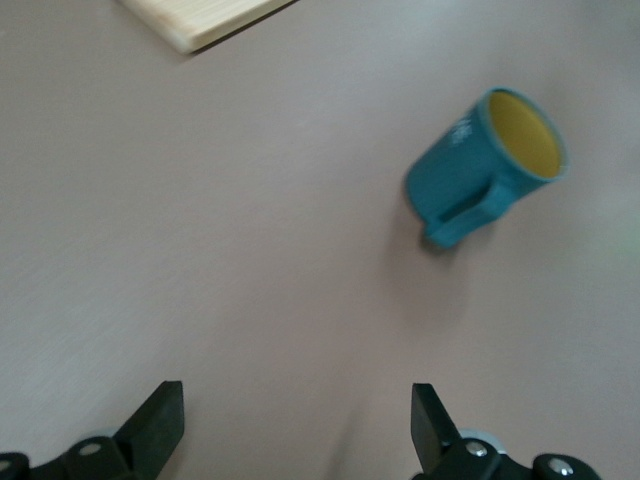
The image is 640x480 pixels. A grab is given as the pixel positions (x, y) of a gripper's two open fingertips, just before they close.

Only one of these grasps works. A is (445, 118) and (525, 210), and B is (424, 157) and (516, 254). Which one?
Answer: A

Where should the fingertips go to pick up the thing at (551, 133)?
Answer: [[456, 112], [528, 205]]

